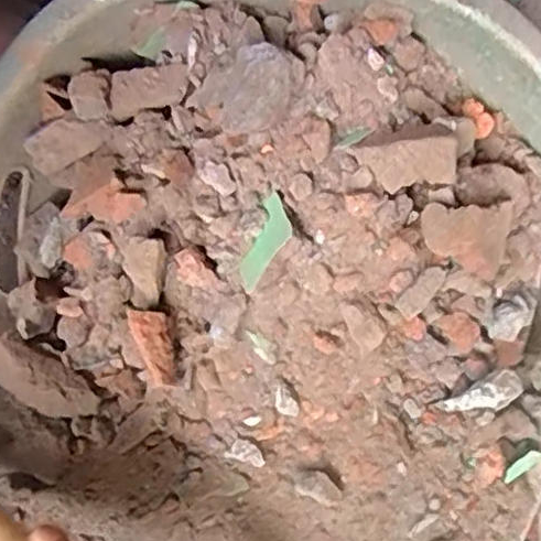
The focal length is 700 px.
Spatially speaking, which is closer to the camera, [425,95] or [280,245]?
[280,245]

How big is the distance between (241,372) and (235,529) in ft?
0.366

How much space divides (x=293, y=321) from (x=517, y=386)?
147mm

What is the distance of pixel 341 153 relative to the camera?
44.9 centimetres

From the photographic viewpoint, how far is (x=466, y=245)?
435 millimetres

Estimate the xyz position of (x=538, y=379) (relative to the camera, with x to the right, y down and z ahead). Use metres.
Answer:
(0.184, 0.075, 0.486)

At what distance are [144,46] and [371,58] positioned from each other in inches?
5.78

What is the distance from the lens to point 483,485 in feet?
1.532

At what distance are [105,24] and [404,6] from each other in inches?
7.54

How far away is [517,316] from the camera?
48.1cm

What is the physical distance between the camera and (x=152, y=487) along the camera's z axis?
0.469m

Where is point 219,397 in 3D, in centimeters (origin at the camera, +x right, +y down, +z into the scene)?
(-3.3, 8.3, 46.0)

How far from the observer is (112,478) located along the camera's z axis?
0.461 meters

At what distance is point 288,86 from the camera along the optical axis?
0.433 m

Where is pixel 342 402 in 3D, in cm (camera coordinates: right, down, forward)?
(4.8, 8.9, 47.2)

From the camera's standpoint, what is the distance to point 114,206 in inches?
17.50

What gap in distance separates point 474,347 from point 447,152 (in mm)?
133

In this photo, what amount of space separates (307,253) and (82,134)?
170 mm

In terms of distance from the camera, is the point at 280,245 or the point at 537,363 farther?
the point at 537,363

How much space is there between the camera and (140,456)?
18.17 inches
